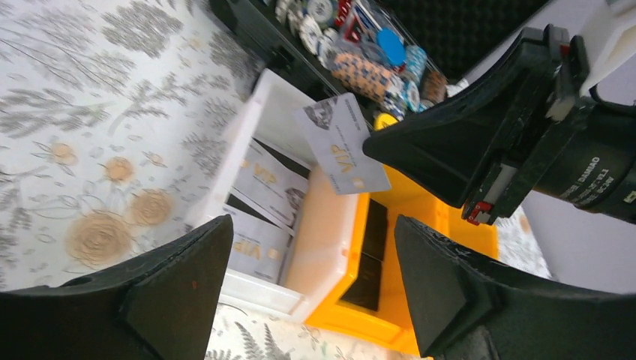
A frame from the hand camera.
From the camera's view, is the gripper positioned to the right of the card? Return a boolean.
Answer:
false
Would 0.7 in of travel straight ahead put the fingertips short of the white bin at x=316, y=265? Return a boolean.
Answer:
true
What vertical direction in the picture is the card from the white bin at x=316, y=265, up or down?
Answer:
up
